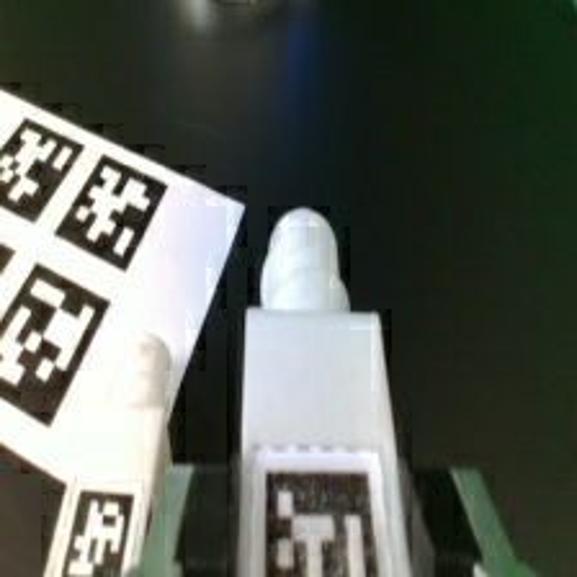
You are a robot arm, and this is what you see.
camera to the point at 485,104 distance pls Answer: 0.343 m
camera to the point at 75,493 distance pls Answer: 0.146 m
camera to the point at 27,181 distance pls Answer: 0.252 m
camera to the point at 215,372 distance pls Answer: 0.209 m
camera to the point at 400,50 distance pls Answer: 0.369 m
